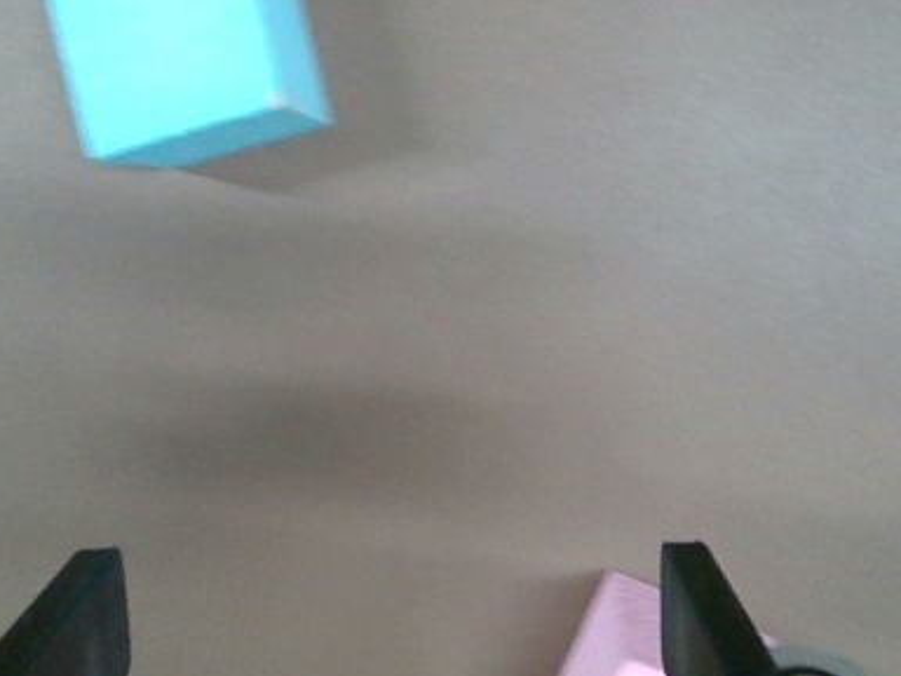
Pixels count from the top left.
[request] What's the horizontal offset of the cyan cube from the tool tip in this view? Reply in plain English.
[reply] To be in line with the cyan cube, the fingertips should slide 2.6in left.
